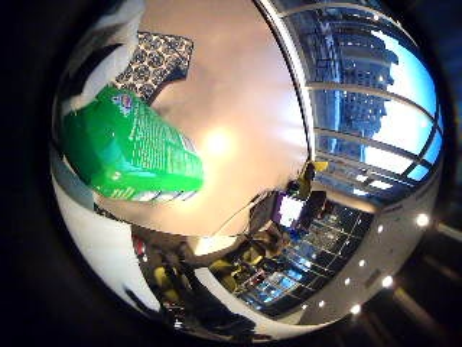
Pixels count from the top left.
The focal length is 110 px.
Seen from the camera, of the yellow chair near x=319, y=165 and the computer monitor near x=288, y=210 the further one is the yellow chair.
